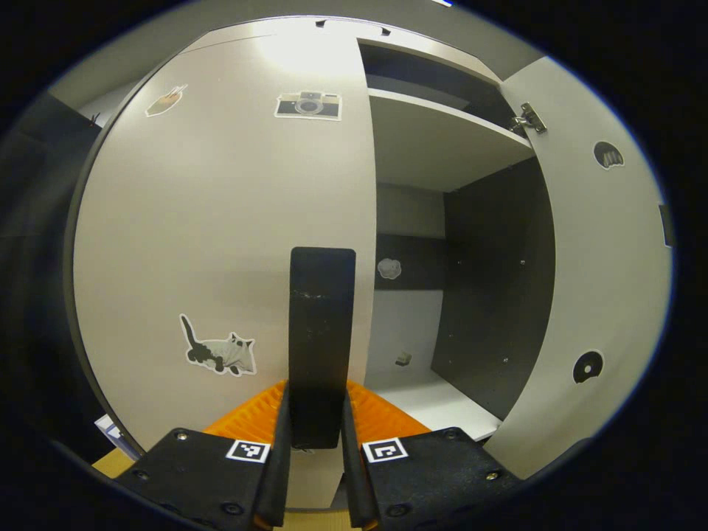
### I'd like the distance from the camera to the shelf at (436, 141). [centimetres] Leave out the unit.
26.0

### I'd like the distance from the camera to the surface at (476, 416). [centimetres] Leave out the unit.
27.8

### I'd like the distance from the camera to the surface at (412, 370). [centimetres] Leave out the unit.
49.7

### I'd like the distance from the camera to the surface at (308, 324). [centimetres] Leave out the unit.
10.6

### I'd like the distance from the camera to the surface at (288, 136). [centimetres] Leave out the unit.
13.7

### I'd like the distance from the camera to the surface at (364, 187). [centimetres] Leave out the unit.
14.7

